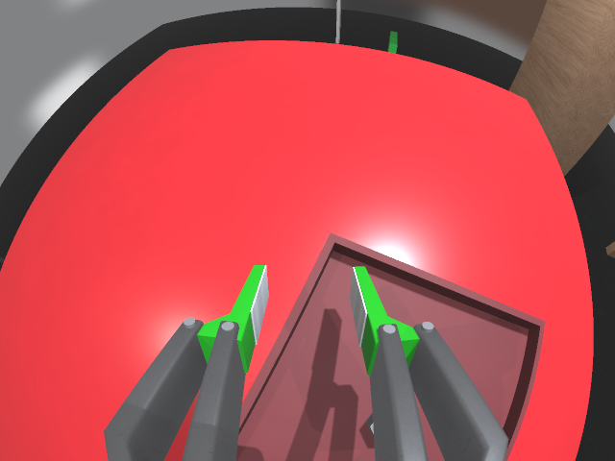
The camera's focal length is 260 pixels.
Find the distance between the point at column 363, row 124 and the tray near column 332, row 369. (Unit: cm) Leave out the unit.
23

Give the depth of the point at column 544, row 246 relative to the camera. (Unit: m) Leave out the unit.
0.17

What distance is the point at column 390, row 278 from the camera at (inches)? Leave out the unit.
7

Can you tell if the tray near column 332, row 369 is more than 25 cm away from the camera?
No

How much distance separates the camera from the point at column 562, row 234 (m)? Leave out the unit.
0.18

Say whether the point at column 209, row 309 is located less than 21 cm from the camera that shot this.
Yes

